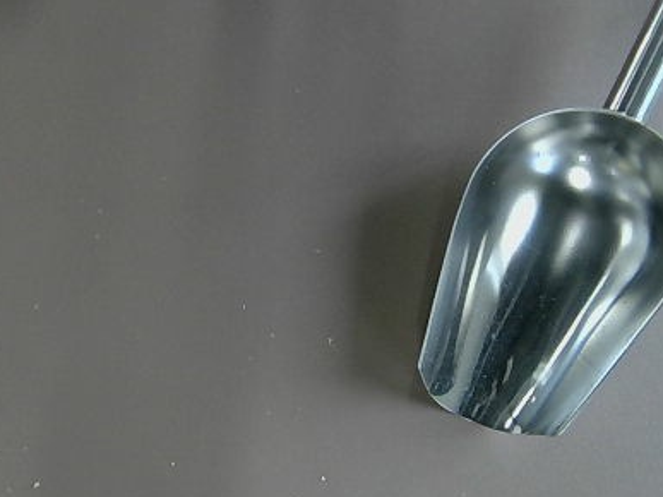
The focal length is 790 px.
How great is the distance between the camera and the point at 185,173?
37.6cm

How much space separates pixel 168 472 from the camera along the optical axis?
36.5cm

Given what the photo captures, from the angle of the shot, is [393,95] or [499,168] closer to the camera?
[499,168]

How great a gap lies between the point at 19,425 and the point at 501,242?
9.36 inches

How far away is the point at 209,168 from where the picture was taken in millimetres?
376

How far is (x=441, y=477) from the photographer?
36.8cm

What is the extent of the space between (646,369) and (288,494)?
0.576ft

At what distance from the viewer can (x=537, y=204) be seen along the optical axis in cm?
35.9

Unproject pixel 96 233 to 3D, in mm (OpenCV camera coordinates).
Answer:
(-112, -7, 372)

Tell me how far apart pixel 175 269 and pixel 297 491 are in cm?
11.8

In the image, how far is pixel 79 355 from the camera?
1.207ft

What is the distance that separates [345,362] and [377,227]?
0.066m

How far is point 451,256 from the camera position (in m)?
0.347

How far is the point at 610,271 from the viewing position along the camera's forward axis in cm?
35.2

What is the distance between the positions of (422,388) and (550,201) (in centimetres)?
10.3

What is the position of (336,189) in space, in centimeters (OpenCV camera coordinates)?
(0.2, -2.8, 37.7)

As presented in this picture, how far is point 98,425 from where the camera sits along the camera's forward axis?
36.6 centimetres

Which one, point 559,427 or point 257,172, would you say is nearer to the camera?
point 559,427

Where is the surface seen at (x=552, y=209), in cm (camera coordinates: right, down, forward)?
(9.8, -1.7, 35.9)

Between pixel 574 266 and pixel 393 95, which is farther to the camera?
pixel 393 95

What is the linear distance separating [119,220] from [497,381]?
0.191 meters
